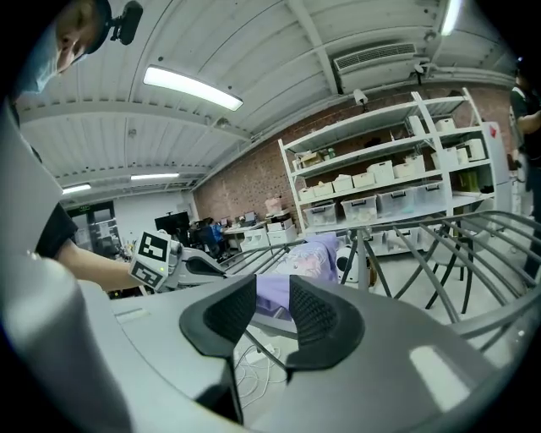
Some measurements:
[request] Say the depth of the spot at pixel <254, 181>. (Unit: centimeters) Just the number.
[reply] 297.5
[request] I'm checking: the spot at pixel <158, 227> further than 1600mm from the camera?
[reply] yes
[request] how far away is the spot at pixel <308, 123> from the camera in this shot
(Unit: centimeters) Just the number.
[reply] 204.1
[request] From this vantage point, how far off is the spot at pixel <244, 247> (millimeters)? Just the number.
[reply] 2270
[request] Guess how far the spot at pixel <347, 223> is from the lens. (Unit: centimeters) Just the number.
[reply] 150.1
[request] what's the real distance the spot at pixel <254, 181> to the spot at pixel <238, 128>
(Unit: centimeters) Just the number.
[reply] 123.5
